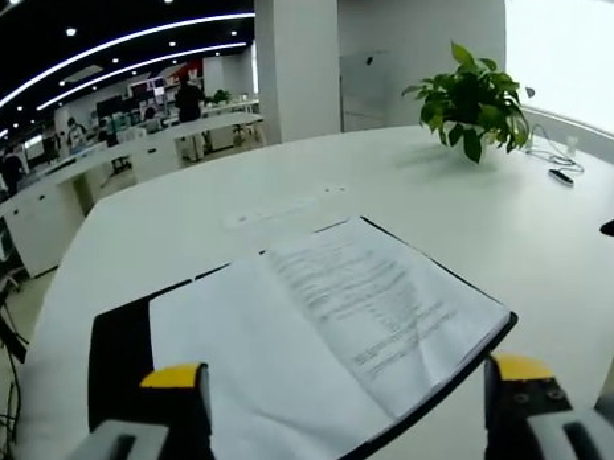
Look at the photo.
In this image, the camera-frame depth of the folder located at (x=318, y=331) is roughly 273 millimetres.
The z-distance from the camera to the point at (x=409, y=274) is 328 millimetres.
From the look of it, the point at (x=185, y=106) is 3787 millimetres from the camera.
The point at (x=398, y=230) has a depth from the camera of 441 millimetres.
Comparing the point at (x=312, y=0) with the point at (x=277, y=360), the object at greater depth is the point at (x=312, y=0).
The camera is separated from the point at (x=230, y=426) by 192 millimetres.
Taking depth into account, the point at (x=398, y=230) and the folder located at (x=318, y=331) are 242 millimetres apart.
